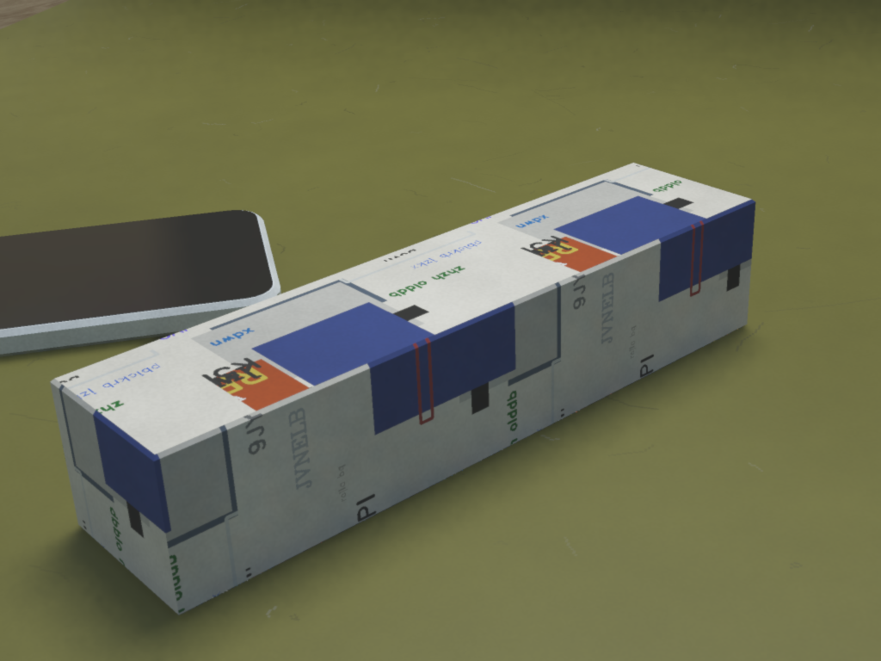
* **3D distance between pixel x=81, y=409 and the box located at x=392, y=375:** 0.063 meters
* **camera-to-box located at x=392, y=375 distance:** 0.278 meters
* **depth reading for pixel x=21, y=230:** 0.447 meters
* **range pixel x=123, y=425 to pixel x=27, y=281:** 0.151 meters
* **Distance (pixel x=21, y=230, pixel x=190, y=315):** 0.110 meters
